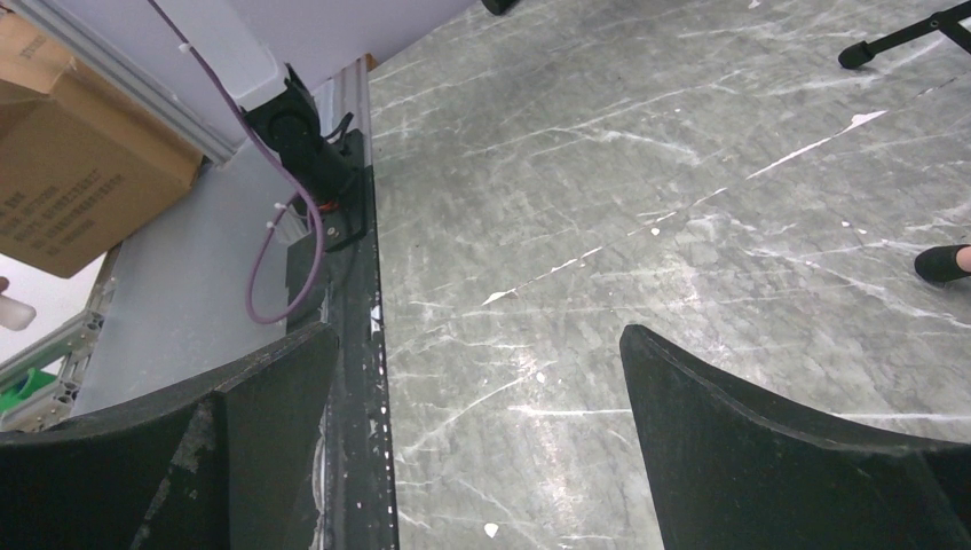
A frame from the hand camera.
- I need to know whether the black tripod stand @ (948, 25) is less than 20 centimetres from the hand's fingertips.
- no
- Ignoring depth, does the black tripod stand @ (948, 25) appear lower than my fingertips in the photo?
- no
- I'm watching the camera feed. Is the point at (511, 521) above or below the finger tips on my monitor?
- below
